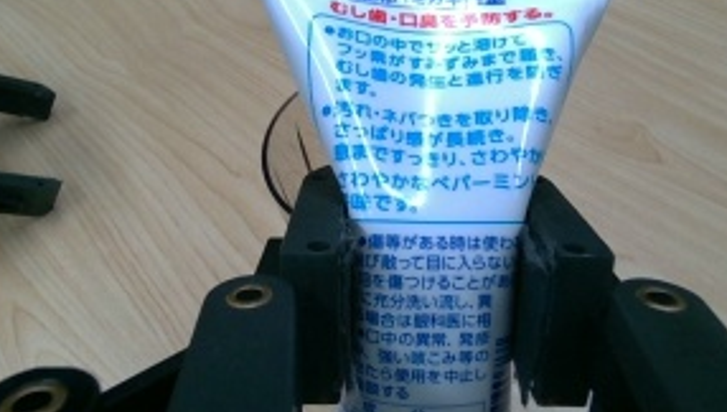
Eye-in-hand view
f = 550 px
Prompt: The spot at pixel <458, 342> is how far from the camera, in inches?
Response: about 3.5in

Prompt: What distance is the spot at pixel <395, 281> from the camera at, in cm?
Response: about 8.7cm

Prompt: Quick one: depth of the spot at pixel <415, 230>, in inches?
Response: about 3.4in

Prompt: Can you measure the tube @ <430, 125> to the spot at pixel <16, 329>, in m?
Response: about 0.270m

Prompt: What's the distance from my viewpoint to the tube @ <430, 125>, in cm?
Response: about 8.3cm

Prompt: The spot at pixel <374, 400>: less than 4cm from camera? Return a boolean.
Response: false

